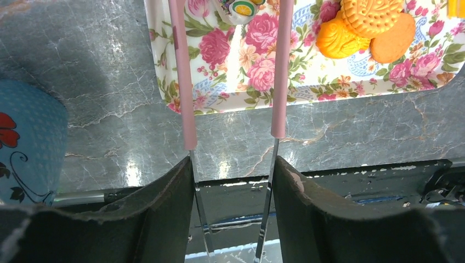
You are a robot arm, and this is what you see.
Q1. If two balls were rolled at equal speed straight from the camera, one to the blue flowered cup and one to the orange biscuit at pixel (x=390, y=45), which object would be hit first, the orange biscuit or the blue flowered cup?
A: the blue flowered cup
B: the orange biscuit
A1. A

Q2. Which way, right or left in the image, would the orange biscuit be shoved if the blue flowered cup were pushed straight into it?
A: left
B: right
A2. B

Q3. If this photo were flipped upside down, would the blue flowered cup appear above the orange biscuit?
A: no
B: yes
A3. B

Q4. Knock the orange biscuit into the blue flowered cup: which way does the blue flowered cup go on camera, left or right?
A: left
B: right
A4. A

